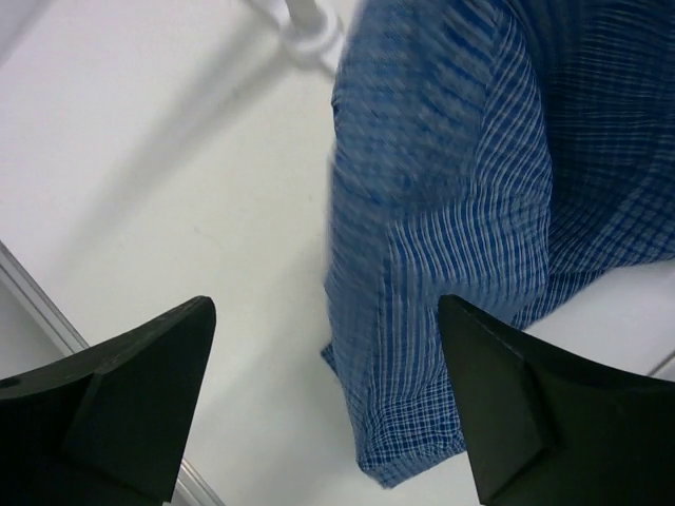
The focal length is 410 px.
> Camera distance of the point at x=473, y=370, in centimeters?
It's roughly 11 centimeters from the lens.
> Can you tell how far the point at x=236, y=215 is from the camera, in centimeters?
I'd estimate 42 centimeters.
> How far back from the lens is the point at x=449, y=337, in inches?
I'd estimate 5 inches.
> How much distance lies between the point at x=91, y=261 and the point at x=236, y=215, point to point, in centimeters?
18 centimeters
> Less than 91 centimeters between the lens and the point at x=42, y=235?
yep
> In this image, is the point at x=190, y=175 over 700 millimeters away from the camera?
nope
